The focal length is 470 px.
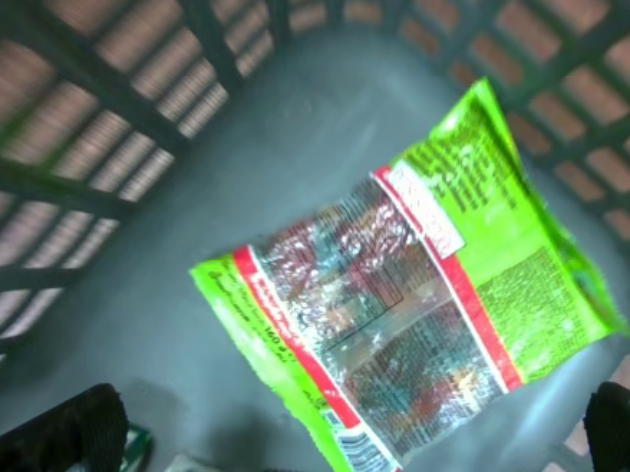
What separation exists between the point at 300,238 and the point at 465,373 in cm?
10.7

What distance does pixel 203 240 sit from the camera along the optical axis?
0.764 ft

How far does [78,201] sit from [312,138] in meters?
0.109

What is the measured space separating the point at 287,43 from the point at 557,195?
15.5 cm

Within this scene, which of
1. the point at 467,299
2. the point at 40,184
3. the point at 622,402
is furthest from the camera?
the point at 467,299

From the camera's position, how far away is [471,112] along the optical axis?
0.221 metres

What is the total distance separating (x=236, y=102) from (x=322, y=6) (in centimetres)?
5.7

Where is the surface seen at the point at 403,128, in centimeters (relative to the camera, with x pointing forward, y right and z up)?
(23.8, 4.6, 5.5)

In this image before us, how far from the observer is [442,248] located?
0.727 feet

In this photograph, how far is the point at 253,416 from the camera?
0.235m

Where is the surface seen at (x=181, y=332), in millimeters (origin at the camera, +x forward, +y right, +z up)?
(234, -65, -47)

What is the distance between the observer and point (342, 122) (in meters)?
0.236

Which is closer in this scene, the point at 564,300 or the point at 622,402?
the point at 622,402

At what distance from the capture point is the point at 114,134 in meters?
0.165

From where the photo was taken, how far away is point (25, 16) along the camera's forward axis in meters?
0.107

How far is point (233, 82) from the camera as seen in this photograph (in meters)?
0.203

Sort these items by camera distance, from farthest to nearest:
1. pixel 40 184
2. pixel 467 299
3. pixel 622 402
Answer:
pixel 467 299 → pixel 40 184 → pixel 622 402

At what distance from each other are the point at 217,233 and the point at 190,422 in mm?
94

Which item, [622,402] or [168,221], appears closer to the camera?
[622,402]

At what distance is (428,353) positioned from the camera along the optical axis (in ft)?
0.736

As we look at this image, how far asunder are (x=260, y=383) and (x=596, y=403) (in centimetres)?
17.4

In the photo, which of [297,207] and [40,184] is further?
[297,207]

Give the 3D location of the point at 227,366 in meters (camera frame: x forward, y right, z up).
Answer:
(0.235, -0.043, -0.065)
